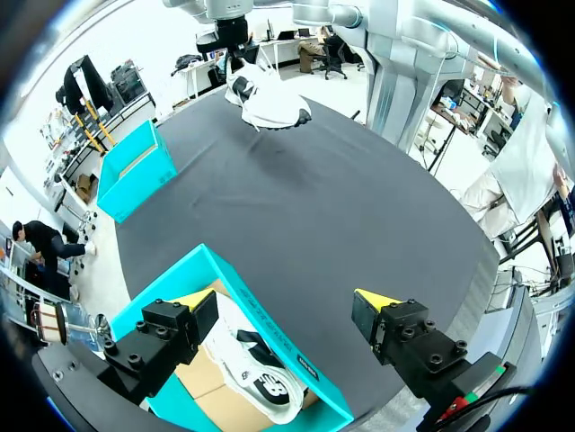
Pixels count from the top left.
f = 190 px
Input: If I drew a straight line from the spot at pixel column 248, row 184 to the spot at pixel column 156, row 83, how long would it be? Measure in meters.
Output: About 3.053 m
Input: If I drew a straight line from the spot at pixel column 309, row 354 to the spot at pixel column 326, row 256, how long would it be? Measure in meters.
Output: About 0.216 m
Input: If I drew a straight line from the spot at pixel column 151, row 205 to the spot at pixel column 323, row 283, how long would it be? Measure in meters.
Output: About 0.582 m
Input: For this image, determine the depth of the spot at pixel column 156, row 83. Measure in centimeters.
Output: About 181.8 cm
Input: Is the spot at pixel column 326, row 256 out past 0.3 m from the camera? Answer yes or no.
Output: Yes
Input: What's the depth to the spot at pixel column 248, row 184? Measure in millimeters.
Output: About 520 mm
